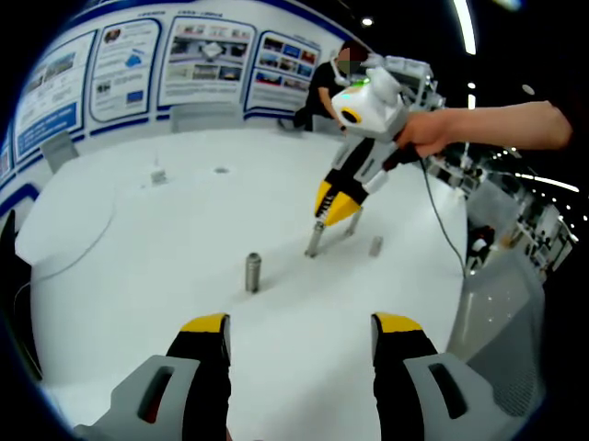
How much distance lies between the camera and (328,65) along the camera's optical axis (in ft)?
3.66

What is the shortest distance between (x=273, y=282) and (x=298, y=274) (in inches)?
1.48

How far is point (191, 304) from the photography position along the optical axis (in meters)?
0.18

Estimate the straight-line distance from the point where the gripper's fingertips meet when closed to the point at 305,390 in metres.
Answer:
0.10

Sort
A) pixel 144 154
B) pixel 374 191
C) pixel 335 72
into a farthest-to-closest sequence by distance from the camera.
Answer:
pixel 335 72 > pixel 144 154 > pixel 374 191

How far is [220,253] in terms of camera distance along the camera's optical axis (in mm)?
256

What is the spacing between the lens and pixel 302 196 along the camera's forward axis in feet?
1.46

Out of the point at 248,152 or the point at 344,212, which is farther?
the point at 248,152

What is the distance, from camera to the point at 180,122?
0.76m

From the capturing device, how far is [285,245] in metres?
0.30

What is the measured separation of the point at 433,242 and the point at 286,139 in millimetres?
831

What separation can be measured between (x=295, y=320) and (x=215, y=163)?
48.2 cm

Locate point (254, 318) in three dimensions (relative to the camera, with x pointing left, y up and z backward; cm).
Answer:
(4.7, -10.2, -19.2)

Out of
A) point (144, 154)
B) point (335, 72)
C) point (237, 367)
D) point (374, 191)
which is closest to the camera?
point (237, 367)

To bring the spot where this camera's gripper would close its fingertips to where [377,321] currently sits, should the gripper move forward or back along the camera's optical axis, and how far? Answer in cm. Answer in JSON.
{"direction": "back", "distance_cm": 2.3}

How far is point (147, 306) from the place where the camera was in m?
0.16

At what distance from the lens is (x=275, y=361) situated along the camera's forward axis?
0.16m

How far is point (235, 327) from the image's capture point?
0.583ft

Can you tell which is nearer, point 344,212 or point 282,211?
point 344,212

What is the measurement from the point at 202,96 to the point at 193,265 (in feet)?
6.92

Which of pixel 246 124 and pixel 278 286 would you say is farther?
pixel 246 124

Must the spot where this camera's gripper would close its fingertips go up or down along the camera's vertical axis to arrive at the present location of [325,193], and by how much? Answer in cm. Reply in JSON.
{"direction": "up", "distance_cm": 9.9}

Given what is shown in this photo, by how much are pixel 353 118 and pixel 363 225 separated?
9.93 inches

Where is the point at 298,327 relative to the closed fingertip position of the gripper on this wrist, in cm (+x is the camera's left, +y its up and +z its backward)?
(0.2, -5.5, -7.9)

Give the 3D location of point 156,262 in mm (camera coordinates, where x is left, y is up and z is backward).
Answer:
(190, -51, -211)

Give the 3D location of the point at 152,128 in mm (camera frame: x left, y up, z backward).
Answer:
(1462, 977, -1384)

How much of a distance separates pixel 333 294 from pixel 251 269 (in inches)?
4.53
